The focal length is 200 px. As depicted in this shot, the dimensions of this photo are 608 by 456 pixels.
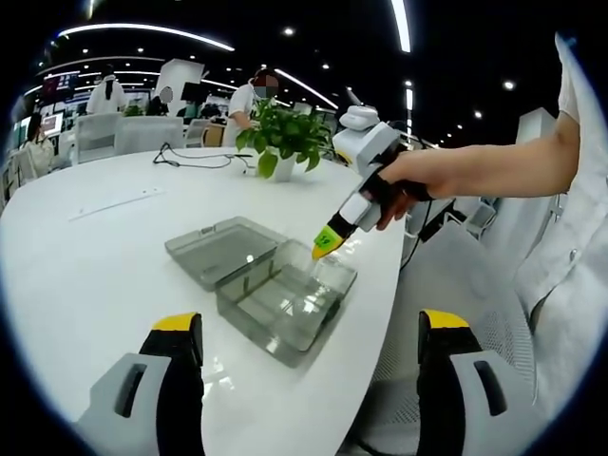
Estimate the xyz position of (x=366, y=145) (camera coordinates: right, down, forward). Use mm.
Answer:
(64, -89, 201)

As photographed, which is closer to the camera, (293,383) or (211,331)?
(293,383)

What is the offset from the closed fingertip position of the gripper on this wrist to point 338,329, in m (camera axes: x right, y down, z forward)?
(0.035, 0.071, 0.112)

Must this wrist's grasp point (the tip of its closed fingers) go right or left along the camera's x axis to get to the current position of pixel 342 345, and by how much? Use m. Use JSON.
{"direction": "right", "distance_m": 0.037}

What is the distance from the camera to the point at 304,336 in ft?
0.674

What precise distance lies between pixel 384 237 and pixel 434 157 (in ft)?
1.283

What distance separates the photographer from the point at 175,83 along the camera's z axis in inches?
126.49

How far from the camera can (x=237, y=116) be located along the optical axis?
4.419 ft

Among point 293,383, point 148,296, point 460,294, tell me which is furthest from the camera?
point 460,294

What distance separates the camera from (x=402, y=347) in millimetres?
210

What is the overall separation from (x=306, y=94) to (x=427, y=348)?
19.698 feet

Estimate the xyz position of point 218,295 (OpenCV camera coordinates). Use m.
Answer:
(-0.090, 0.069, 0.179)

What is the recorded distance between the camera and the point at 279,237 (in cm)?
32.0

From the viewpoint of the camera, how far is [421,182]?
20.0 cm

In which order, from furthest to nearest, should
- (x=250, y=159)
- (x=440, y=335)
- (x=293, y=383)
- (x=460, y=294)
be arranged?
(x=250, y=159) > (x=460, y=294) > (x=293, y=383) > (x=440, y=335)

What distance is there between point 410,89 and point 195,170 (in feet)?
15.635

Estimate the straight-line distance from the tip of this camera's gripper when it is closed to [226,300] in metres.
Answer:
0.101

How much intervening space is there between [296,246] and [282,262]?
0.033 meters

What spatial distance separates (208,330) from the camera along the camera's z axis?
0.571ft

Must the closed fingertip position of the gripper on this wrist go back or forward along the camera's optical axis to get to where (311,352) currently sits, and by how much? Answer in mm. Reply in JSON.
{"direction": "forward", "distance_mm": 73}

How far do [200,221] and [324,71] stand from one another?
5141 mm

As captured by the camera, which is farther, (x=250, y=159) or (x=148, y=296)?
(x=250, y=159)

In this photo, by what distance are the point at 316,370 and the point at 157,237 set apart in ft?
1.021

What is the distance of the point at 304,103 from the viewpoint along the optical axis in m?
4.888

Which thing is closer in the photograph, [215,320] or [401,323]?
[215,320]

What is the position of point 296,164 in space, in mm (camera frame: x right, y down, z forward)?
(-70, -377, 1172)

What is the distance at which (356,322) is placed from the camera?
0.802ft
